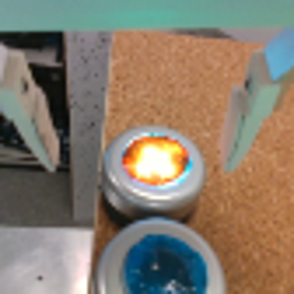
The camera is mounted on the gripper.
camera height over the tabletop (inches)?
It's 8.7 inches up.
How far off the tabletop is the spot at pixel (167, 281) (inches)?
Its height is 1.8 inches.
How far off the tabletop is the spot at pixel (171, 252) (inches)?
It's 1.7 inches up.
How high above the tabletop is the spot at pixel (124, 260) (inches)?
Its height is 1.6 inches.
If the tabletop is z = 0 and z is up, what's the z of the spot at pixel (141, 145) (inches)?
It's 1.6 inches up.
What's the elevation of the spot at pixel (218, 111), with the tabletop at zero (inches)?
Its height is 0.0 inches.
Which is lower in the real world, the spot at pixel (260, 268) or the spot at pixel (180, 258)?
The spot at pixel (260, 268) is lower.
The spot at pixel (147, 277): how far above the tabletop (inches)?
It's 1.8 inches up.
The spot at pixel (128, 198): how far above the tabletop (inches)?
Its height is 1.4 inches.
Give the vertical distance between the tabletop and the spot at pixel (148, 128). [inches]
Its height is 1.5 inches.
